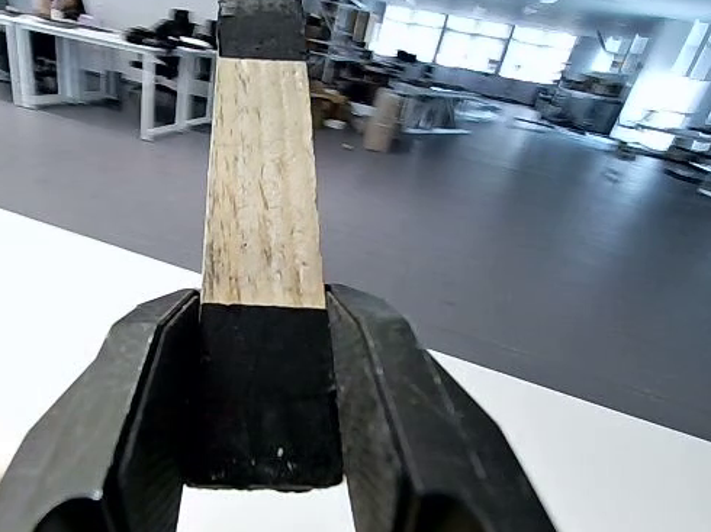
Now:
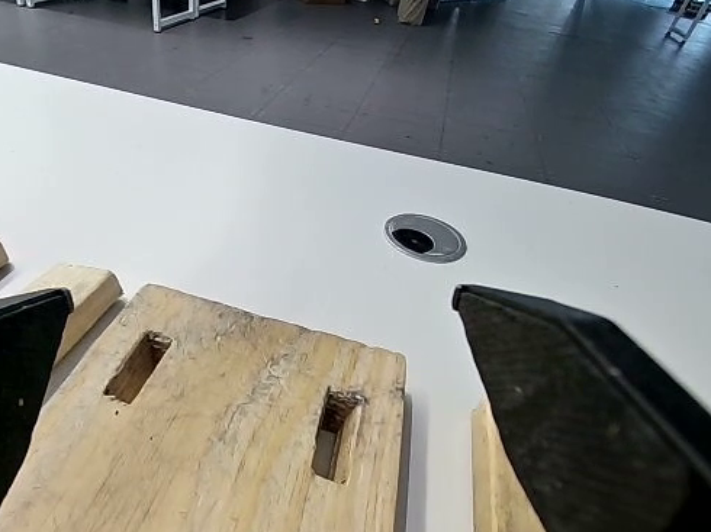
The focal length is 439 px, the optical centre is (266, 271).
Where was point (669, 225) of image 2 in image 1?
[561, 409]
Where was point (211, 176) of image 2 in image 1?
hidden
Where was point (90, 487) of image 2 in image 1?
out of view
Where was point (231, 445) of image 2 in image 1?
out of view
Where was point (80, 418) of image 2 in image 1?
out of view
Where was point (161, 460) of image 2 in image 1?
out of view
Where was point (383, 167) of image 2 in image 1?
hidden
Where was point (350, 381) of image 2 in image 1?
out of view
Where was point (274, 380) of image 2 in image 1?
out of view
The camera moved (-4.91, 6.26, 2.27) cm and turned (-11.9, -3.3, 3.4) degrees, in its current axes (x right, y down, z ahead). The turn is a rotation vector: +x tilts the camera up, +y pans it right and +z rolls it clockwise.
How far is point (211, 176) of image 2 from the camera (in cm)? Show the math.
Match in image 1: hidden, so can't triangulate
Estimated depth ≈ 36.8 cm
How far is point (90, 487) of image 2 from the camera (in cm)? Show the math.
Match in image 1: out of view, so can't triangulate
Estimated depth ≈ 15.1 cm
